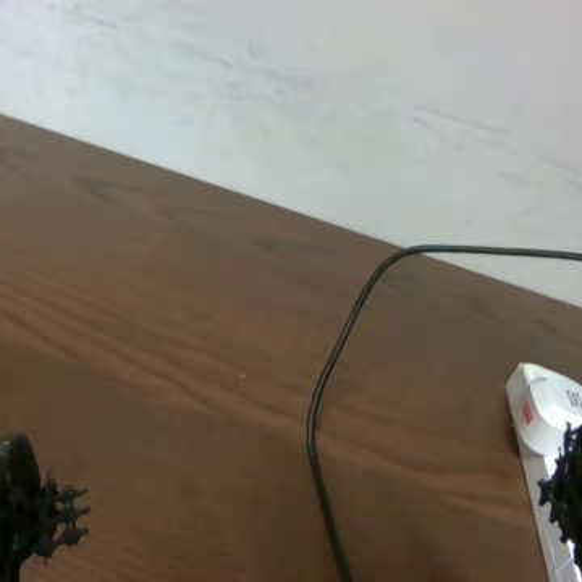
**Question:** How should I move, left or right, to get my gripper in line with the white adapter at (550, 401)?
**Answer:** Right

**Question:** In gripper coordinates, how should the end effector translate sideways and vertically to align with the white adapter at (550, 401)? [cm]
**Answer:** Right by 16.2 cm and down by 13.1 cm

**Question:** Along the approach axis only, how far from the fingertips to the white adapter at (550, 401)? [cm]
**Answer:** 20.0 cm

